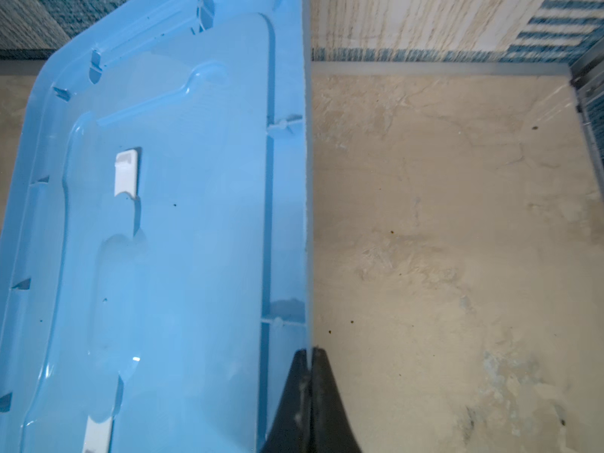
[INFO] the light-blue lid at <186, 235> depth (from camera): 5.2 inches
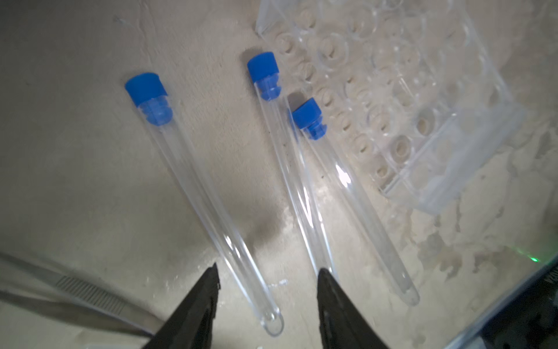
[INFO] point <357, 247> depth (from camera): 5.6 inches
